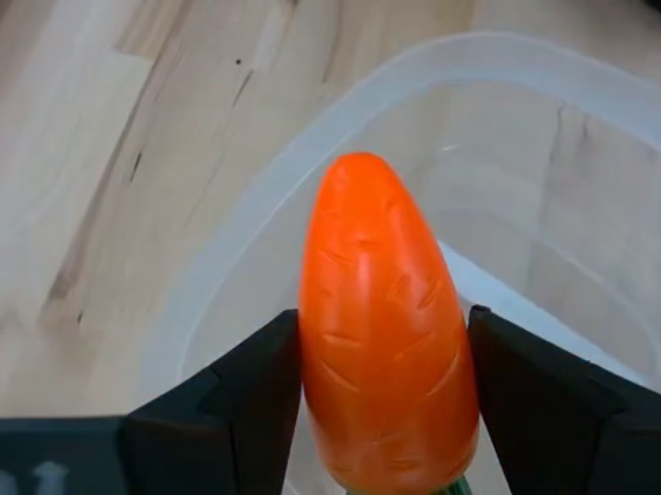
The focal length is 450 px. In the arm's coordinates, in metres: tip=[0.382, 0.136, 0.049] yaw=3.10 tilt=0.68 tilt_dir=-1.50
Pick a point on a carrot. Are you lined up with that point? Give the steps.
Carrot: pixel (387, 376)
Spot straight below the gripper: (383, 329)
Offset right in the image ≈ 0.001 m
Offset up in the image ≈ -0.013 m
Image right, in the arm's axes = (cos(yaw), sin(yaw)) = (cos(3.10), sin(3.10)) = (-0.999, 0.042)
Image up, in the arm's axes = (-sin(yaw), cos(yaw)) = (-0.042, -0.999)
Move = offset right × image right + offset up × image up = 0.001 × (-0.999, 0.042) + (-0.013) × (-0.042, -0.999) = (0.000, 0.013) m
New position = tip + move = (0.382, 0.136) + (0.000, 0.013) = (0.382, 0.149) m
Distance to move = √(0.000² + 0.013²) = 0.013 m
Lined up (within 0.02 m)? 0.013 < 0.02, so yes
